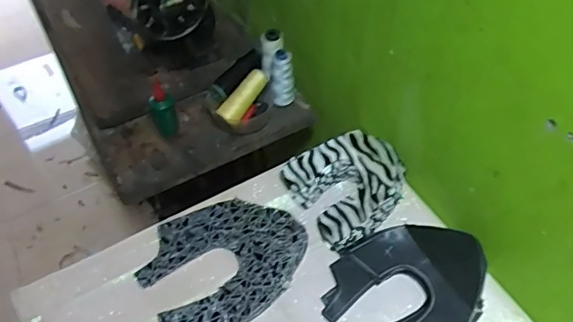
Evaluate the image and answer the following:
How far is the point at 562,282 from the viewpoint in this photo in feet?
1.999

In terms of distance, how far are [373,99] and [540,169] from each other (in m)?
0.338

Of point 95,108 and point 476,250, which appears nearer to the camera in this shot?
point 476,250

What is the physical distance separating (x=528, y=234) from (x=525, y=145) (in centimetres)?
13.2

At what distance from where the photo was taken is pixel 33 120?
1975mm

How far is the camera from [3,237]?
157.0cm

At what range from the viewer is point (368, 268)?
717 millimetres

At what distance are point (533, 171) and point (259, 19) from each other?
0.737m

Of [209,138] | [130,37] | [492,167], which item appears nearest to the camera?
[492,167]

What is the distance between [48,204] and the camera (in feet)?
5.435

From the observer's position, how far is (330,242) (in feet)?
2.481

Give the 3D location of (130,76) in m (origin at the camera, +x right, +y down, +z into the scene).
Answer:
(-0.303, -0.165, 0.965)

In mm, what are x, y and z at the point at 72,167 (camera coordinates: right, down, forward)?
(-752, 23, 1756)

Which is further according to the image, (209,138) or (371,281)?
(209,138)

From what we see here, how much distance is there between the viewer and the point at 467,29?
1.892 ft

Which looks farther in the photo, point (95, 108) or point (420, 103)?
point (95, 108)

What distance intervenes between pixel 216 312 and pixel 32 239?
3.642 feet

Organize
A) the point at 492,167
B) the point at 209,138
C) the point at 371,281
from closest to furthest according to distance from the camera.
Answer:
the point at 492,167 → the point at 371,281 → the point at 209,138

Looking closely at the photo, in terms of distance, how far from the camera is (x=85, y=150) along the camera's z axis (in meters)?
1.723

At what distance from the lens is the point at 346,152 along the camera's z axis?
31.29 inches

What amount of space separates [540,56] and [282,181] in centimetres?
45.8

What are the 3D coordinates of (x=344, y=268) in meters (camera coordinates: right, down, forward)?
(0.084, 0.156, 0.723)

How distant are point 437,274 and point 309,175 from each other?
23.5 cm
